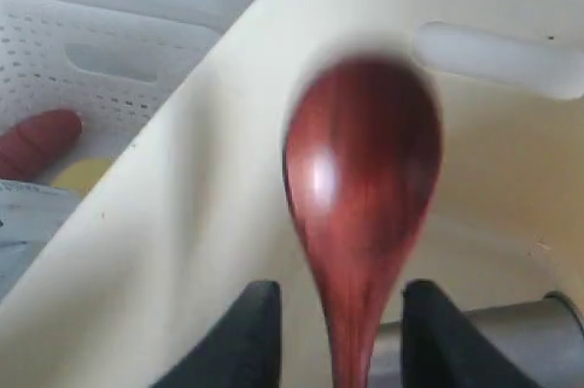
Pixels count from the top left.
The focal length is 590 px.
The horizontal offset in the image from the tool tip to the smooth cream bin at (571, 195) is 109 mm to the right.
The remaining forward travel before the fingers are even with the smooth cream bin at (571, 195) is 154 mm.
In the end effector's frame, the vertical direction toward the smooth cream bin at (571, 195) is down.
